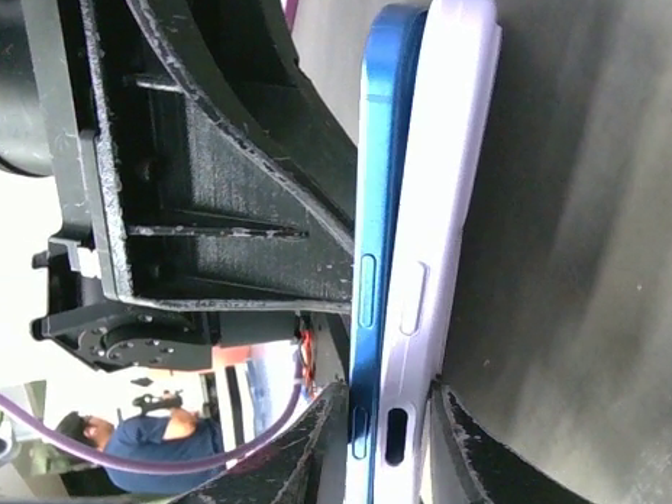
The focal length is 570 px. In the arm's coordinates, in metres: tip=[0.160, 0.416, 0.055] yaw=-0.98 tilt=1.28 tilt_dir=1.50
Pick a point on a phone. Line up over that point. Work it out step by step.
Phone: at (459, 49)
Spot straight below the gripper: (389, 393)
Error right in the image ~ 0.023 m
Error up in the image ~ 0.080 m
Image right, in the arm's axes = (cos(yaw), sin(yaw)) = (cos(-0.98), sin(-0.98)) = (0.557, -0.830)
Image up, in the arm's axes = (-sin(yaw), cos(yaw)) = (0.830, 0.557)
Move = error right * image right + error up * image up = 0.023 * (0.557, -0.830) + 0.080 * (0.830, 0.557) = (0.079, 0.025) m
New position = tip + move = (0.160, 0.416) + (0.079, 0.025) = (0.239, 0.441) m
Length of the move = sqrt(0.079**2 + 0.025**2) = 0.083 m
Lined up before moving (within 0.02 m)? 0.083 >= 0.02, so no
